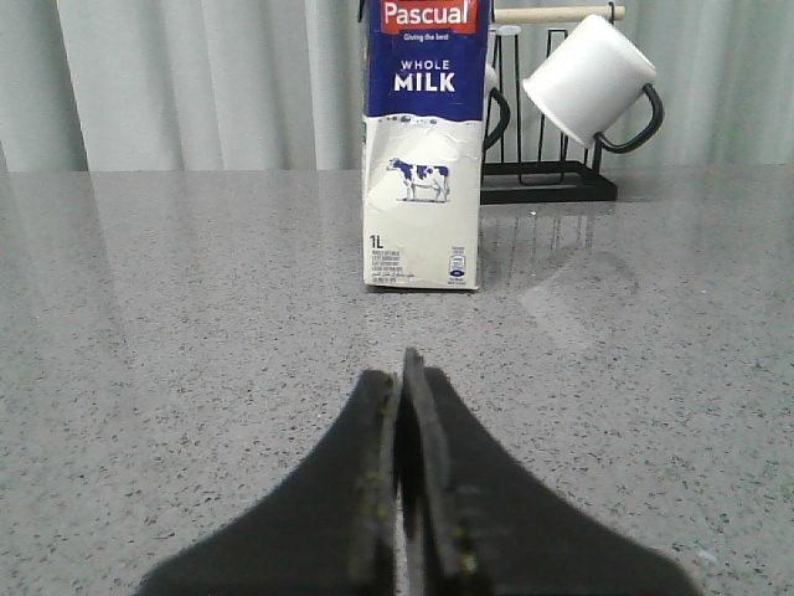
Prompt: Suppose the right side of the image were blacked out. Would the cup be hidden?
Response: Yes.

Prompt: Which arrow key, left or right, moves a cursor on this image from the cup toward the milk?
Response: Left.

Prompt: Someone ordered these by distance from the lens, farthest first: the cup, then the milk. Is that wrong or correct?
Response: Correct.

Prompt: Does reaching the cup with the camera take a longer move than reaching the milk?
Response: Yes.

